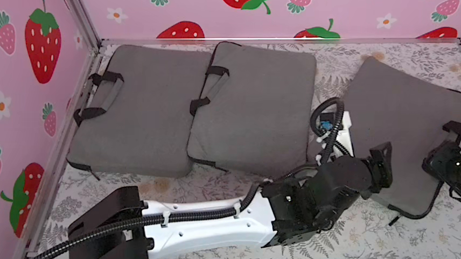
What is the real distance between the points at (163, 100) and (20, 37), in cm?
35.8
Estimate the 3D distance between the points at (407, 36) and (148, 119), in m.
0.854
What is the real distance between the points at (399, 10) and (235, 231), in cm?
91.8
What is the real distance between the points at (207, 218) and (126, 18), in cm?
87.4
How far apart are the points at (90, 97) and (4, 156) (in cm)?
29.9
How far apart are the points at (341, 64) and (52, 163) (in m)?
0.844
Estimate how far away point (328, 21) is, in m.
1.223
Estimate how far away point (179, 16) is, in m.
1.207
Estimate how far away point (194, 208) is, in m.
0.479
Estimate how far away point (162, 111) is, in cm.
101.6
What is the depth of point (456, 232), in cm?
86.4
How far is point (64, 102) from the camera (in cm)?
112.8
